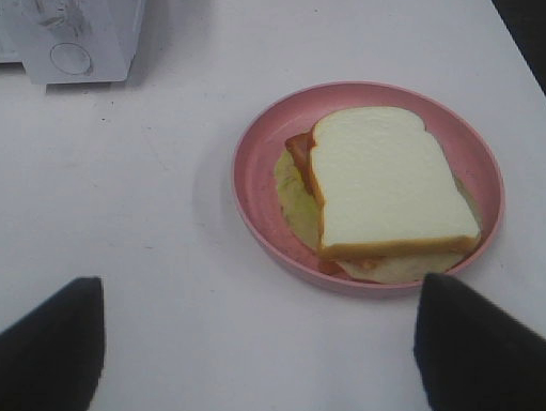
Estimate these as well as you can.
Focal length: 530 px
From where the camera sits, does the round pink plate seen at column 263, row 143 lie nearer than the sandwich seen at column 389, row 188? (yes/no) No
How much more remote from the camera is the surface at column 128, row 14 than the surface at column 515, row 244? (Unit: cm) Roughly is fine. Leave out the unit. 9
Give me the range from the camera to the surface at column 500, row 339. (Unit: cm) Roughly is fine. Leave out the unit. 9
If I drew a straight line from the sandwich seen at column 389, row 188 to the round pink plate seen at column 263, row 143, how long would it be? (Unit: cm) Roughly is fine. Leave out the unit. 13
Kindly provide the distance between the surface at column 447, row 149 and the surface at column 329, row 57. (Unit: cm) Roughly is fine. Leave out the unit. 17
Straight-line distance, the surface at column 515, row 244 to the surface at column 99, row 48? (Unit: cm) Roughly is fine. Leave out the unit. 39
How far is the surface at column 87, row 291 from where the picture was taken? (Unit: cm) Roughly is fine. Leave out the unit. 11
